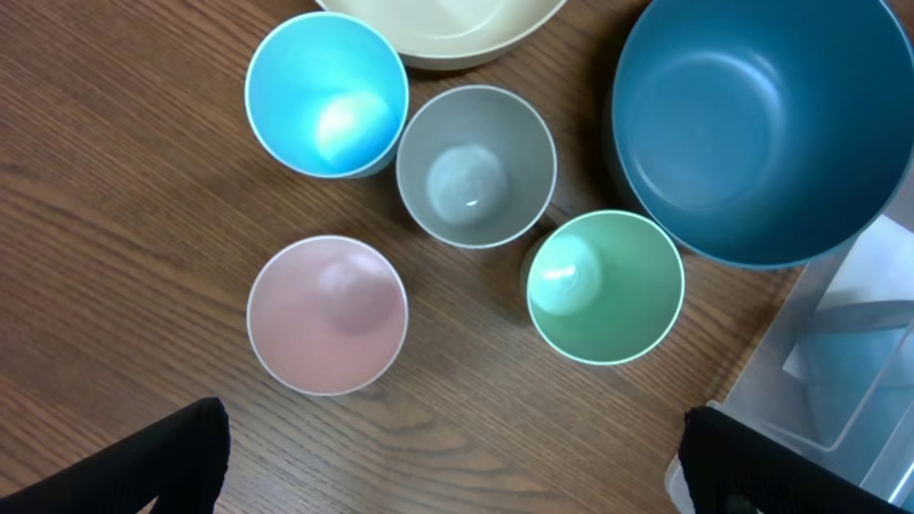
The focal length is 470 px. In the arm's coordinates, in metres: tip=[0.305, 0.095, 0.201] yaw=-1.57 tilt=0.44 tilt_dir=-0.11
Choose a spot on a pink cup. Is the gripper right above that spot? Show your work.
Pink cup: at (329, 311)
Where the gripper would land: (441, 302)
Error right in the image ~ -0.071 m
Error up in the image ~ -0.006 m
Image right, in the arm's axes = (cos(yaw), sin(yaw)) = (cos(-1.57), sin(-1.57)) = (0.001, -1.000)
Image up, in the arm's axes = (-sin(yaw), cos(yaw)) = (1.000, 0.001)
Move = error right * image right + error up * image up = -0.071 * (0.001, -1.000) + (-0.006) * (1.000, 0.001) = (-0.006, 0.071) m
Goal = tip + move = (0.305, 0.095) + (-0.006, 0.071) = (0.299, 0.166) m
Length of the move = sqrt((-0.006)**2 + 0.071**2) = 0.071 m
Lined up (within 0.02 m)? 0.071 >= 0.02, so no
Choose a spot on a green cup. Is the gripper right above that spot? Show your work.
Green cup: at (601, 271)
Where the gripper would land: (441, 302)
Error right in the image ~ 0.105 m
Error up in the image ~ 0.022 m
Image right, in the arm's axes = (cos(yaw), sin(yaw)) = (cos(-1.57), sin(-1.57)) = (0.001, -1.000)
Image up, in the arm's axes = (-sin(yaw), cos(yaw)) = (1.000, 0.001)
Move = error right * image right + error up * image up = 0.105 * (0.001, -1.000) + 0.022 * (1.000, 0.001) = (0.022, -0.105) m
Goal = tip + move = (0.305, 0.095) + (0.022, -0.105) = (0.327, -0.010) m
Length of the move = sqrt(0.022**2 + (-0.105)**2) = 0.107 m
Lined up (within 0.02 m)? 0.107 >= 0.02, so no
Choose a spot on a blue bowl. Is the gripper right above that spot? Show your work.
Blue bowl: at (763, 90)
Where the gripper would land: (441, 302)
Error right in the image ~ 0.212 m
Error up in the image ~ 0.144 m
Image right, in the arm's axes = (cos(yaw), sin(yaw)) = (cos(-1.57), sin(-1.57)) = (0.001, -1.000)
Image up, in the arm's axes = (-sin(yaw), cos(yaw)) = (1.000, 0.001)
Move = error right * image right + error up * image up = 0.212 * (0.001, -1.000) + 0.144 * (1.000, 0.001) = (0.144, -0.212) m
Goal = tip + move = (0.305, 0.095) + (0.144, -0.212) = (0.449, -0.117) m
Length of the move = sqrt(0.144**2 + (-0.212)**2) = 0.256 m
Lined up (within 0.02 m)? 0.256 >= 0.02, so no
